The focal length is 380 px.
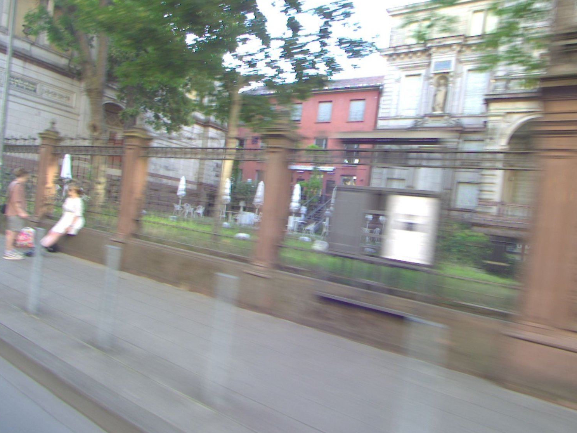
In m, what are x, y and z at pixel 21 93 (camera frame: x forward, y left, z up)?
(23.12, 14.90, 6.60)

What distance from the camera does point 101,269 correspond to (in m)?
7.14

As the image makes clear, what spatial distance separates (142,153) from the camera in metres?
7.43

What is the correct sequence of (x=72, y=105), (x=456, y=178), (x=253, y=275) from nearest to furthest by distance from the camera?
1. (x=456, y=178)
2. (x=253, y=275)
3. (x=72, y=105)

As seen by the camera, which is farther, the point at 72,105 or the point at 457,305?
the point at 72,105

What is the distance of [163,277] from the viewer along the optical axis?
654 cm

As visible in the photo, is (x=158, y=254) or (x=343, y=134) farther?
(x=158, y=254)

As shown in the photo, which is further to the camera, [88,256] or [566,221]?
[88,256]

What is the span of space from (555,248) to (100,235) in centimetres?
765

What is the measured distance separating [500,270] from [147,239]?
6393 mm

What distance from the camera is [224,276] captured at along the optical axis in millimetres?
5784

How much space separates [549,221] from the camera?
3.41 metres

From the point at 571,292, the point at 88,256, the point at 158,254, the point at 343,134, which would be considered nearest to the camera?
the point at 571,292

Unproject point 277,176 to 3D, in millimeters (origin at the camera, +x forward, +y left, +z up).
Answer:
(5335, 141, 524)

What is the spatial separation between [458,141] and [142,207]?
576cm

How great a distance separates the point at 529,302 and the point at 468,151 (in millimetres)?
1591

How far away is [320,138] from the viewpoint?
16.8 ft

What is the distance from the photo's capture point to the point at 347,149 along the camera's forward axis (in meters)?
4.88

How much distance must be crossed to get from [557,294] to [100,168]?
1021cm

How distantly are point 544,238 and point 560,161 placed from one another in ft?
2.30

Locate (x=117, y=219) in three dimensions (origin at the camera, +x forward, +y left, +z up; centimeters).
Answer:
(764, 327, -7)

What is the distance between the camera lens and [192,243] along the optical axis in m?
7.32

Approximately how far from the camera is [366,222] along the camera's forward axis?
4462 millimetres
